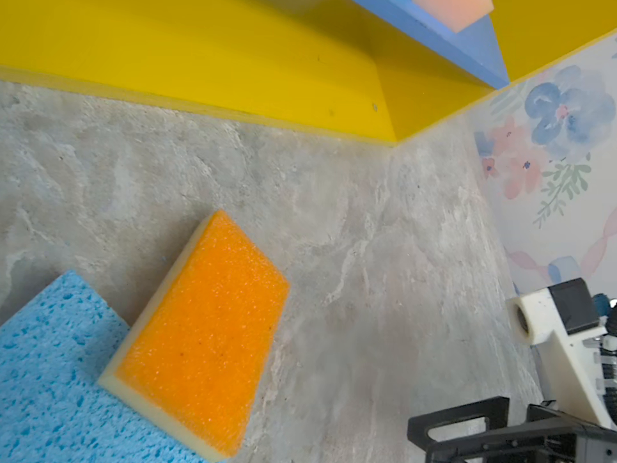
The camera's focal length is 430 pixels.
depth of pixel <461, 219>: 61 cm
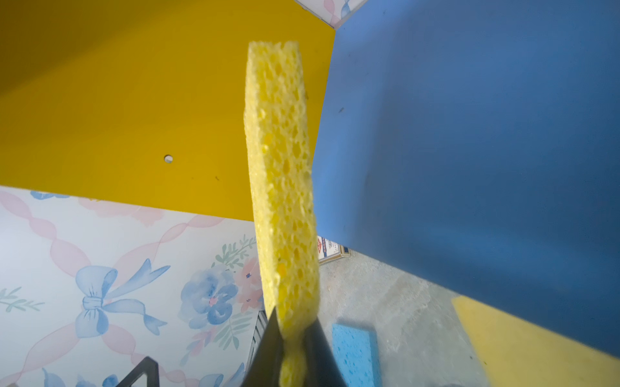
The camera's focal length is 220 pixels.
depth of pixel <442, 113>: 11 cm
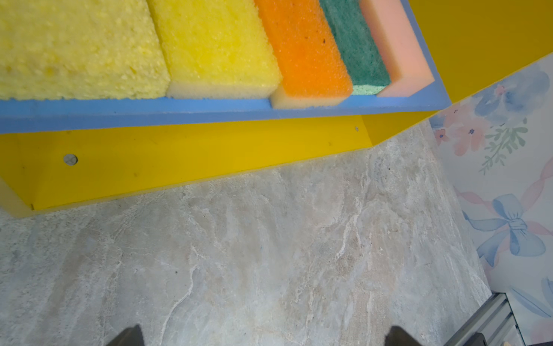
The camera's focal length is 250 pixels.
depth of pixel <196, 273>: 25 cm
